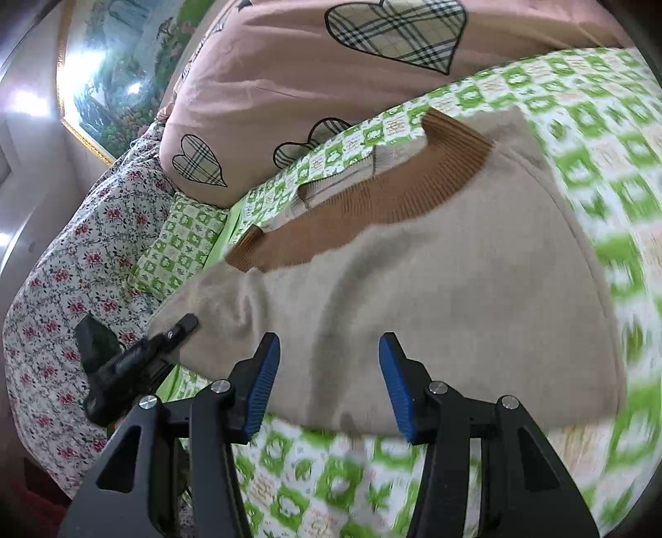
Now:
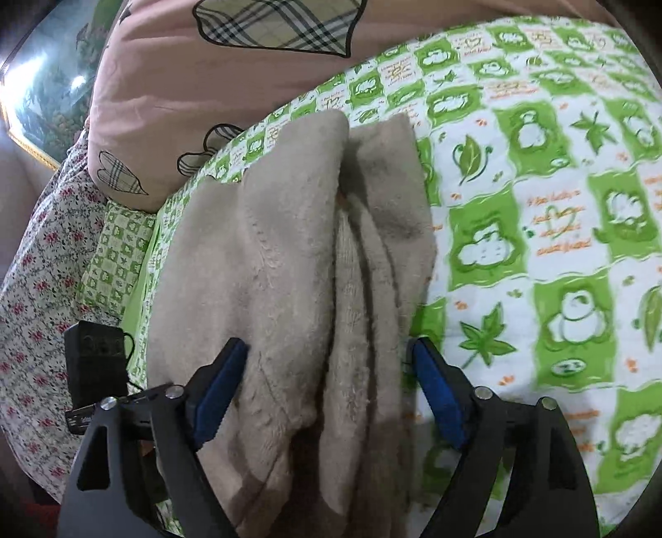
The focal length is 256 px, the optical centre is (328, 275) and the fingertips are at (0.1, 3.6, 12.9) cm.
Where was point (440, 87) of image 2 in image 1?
[528, 97]
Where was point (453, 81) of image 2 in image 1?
[535, 93]
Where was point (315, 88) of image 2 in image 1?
[425, 95]
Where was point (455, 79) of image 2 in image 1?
[535, 92]
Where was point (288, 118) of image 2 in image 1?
[404, 114]
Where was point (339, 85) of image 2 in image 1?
[446, 93]
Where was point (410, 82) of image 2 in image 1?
[503, 93]
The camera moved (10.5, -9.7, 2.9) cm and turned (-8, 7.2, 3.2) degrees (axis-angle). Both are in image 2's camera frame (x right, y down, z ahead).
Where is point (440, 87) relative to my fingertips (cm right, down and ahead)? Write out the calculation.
Same point in image 1: (528, 97)
Lens distortion: too large to triangulate
Depth ≈ 13.1 cm
Right of the camera ≈ 7.9 cm
Down from the camera ≈ -13.3 cm
Offset = (right, down, depth) − fingertips = (7.9, -13.3, 13.1) − (0.1, 3.6, 12.9) = (7.8, -16.9, 0.2) cm
Would closing now pinch that exact spot? no
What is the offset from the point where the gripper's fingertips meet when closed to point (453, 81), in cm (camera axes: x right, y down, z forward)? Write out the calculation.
Same point in image 1: (535, 93)
Lens distortion: too large to triangulate
Depth ≈ 12.5 cm
Right of the camera ≈ 8.8 cm
Down from the camera ≈ -13.7 cm
Offset = (right, down, depth) − fingertips = (8.8, -13.7, 12.5) − (0.1, 3.6, 12.9) = (8.7, -17.3, -0.4) cm
Would closing now pinch that exact spot? no
